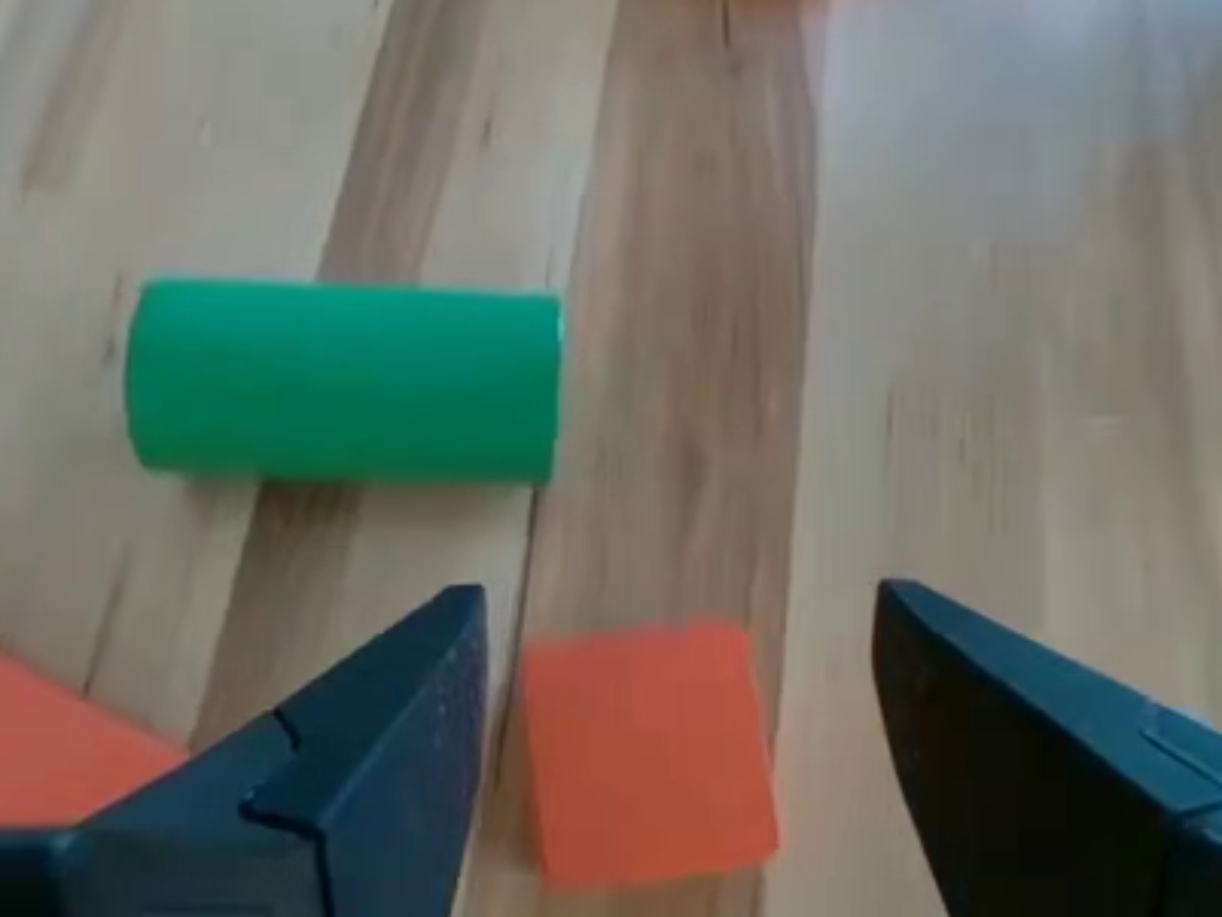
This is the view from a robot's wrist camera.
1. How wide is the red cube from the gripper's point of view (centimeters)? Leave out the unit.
3.2
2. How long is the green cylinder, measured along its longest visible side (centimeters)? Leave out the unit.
6.2
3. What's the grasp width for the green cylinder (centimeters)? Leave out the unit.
2.9
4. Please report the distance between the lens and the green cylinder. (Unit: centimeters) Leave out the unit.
14.3
